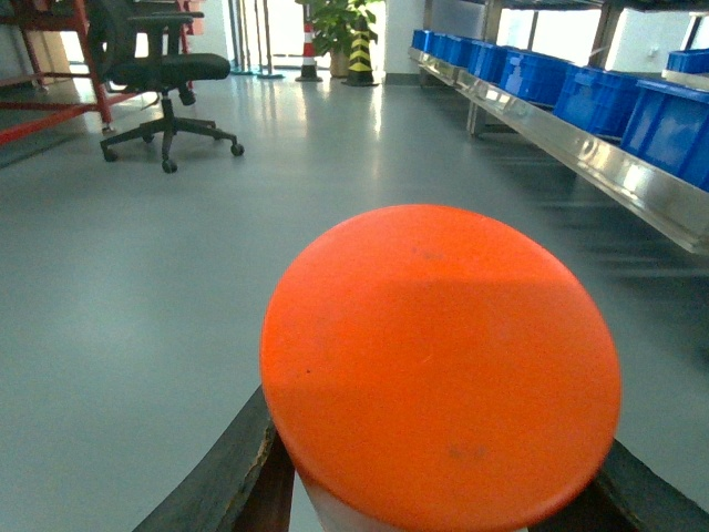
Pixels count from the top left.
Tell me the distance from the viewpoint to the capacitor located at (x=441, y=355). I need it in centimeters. approx. 6.1 centimeters
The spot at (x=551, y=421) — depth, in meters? approx. 0.062 meters
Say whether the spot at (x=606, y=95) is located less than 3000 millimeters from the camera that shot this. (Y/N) Y
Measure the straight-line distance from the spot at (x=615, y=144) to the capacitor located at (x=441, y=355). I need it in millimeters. approx. 1305 millimeters
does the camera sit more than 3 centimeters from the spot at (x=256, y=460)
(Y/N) Y
